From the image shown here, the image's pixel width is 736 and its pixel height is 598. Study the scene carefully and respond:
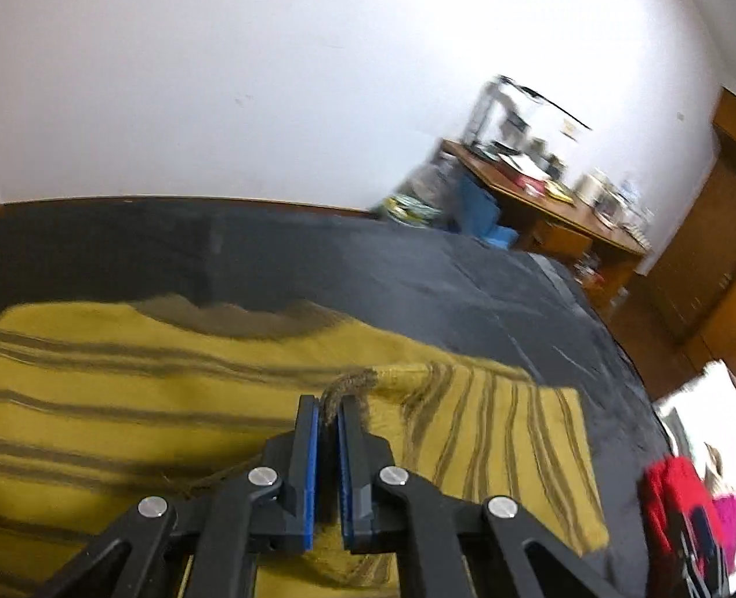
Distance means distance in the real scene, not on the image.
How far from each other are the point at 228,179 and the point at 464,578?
5.762 ft

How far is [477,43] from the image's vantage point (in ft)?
4.392

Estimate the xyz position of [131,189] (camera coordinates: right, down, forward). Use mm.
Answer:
(-1122, -552, 1406)

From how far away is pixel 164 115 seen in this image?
1.242 m

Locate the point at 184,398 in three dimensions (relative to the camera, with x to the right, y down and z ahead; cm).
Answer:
(-13.7, 7.5, 23.9)

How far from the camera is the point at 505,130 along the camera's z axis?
1.650m

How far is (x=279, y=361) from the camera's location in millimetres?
298

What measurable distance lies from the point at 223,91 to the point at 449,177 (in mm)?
1099

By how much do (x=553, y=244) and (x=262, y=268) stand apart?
1.558m

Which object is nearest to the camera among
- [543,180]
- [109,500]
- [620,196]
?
[109,500]

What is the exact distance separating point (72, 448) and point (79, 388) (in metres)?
0.051

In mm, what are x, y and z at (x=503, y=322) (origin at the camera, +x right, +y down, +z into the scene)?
(183, 30, 462)

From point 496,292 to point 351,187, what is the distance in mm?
1389

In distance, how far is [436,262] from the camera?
0.509 m

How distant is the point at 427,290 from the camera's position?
452 millimetres

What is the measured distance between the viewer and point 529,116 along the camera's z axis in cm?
161.4

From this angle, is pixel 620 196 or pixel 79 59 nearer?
pixel 79 59

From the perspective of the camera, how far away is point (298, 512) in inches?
2.70

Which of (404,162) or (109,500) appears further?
(404,162)

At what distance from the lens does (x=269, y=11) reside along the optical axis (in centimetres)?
108.7

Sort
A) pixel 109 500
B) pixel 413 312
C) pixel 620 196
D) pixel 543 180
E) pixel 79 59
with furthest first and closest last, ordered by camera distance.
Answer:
pixel 620 196
pixel 543 180
pixel 79 59
pixel 413 312
pixel 109 500

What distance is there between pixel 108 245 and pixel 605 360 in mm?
727

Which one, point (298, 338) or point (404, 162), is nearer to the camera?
point (298, 338)
